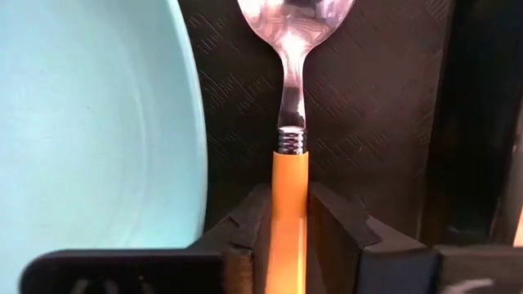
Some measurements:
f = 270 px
The gripper is lined up with the tray at (x=368, y=122) once it moves 0.031 metres right and 0.028 metres up.
The gripper is lined up with the plate at (x=97, y=122) once it moves 0.078 metres left and 0.028 metres up.
The gripper is lined up with the spoon at (x=289, y=155) once it moves 0.002 metres left and 0.019 metres up.
Depth-wise, along the approach, the plate at (x=97, y=122) lies in front of the fingers by 0.007 metres.
